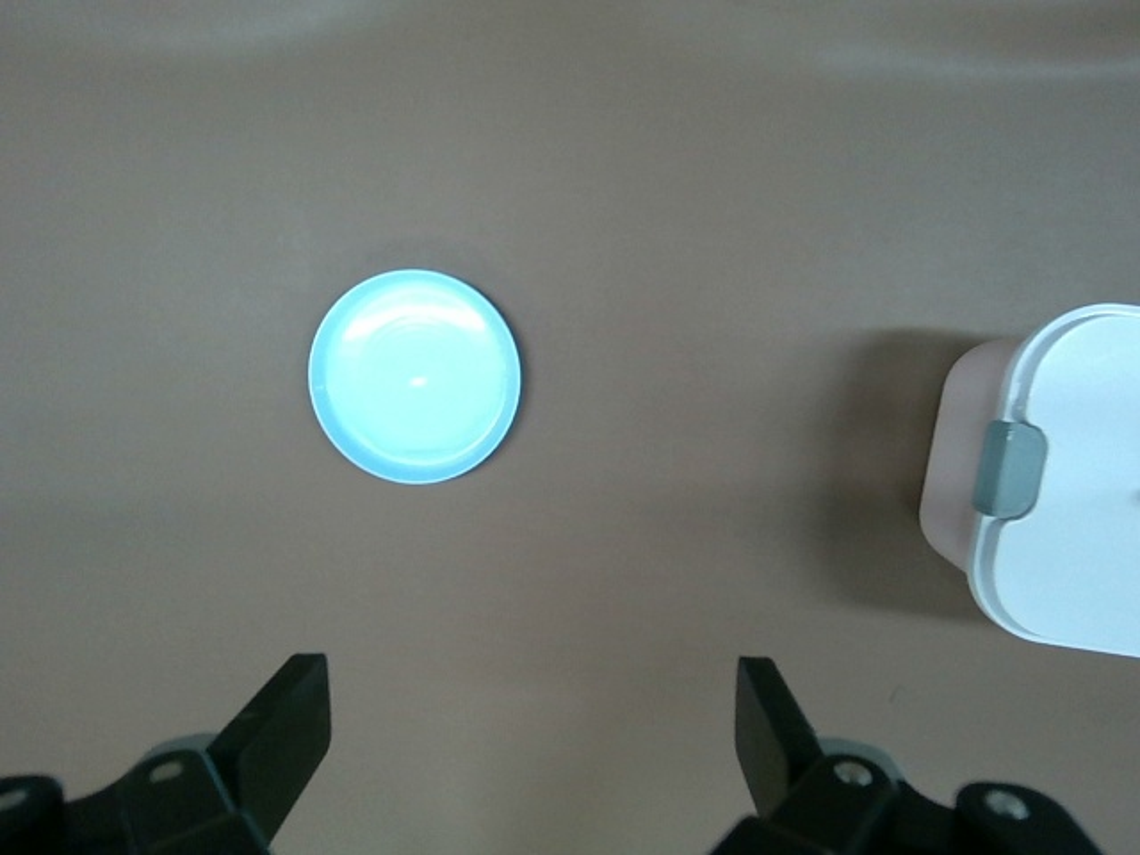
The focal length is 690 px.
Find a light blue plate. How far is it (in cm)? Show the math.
Pixel: (414, 360)
Endpoints: (313, 343), (516, 410)
Span in the image = √((516 − 313)² + (410 − 343)²) = 214 px
Real span ≈ 18.6 cm
Depth = focal length × real span / span in the image = 690 × 18.6 / 214 = 60.0 cm
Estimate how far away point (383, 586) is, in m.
0.643
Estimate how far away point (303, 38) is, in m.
0.583
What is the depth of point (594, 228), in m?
0.599
